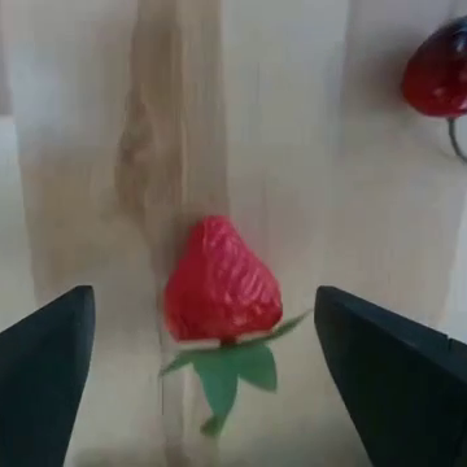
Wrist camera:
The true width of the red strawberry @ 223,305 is 3 centimeters.
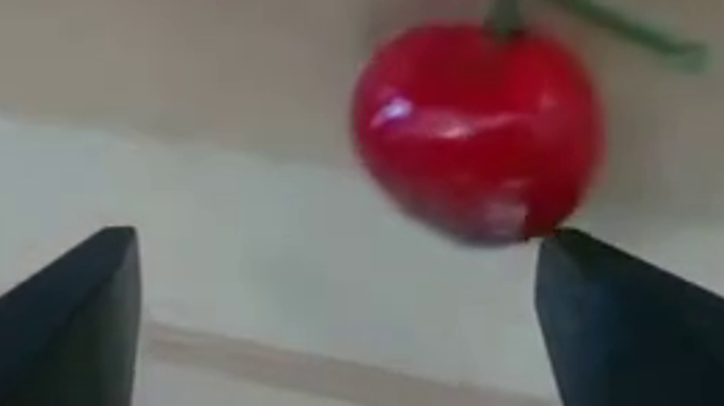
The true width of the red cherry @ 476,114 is 2 centimeters.
